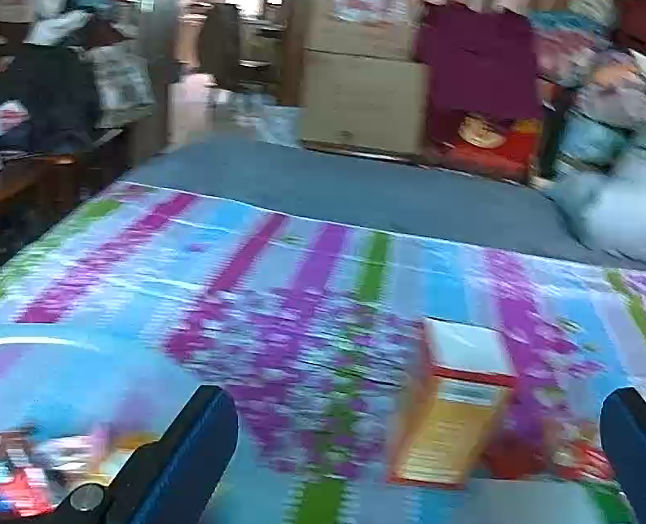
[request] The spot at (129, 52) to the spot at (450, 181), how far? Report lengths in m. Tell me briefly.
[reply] About 1.49 m apart.
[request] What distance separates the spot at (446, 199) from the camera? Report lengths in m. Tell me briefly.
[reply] Roughly 1.14 m.
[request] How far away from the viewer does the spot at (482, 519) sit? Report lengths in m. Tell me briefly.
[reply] About 0.19 m from the camera.
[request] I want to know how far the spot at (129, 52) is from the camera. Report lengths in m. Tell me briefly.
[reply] About 1.89 m.
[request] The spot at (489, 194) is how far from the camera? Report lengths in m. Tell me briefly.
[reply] Roughly 1.23 m.
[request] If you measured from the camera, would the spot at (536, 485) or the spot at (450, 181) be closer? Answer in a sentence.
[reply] The closer one is the spot at (536, 485).
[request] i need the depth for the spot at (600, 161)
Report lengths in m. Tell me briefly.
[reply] Depth: 1.62 m.
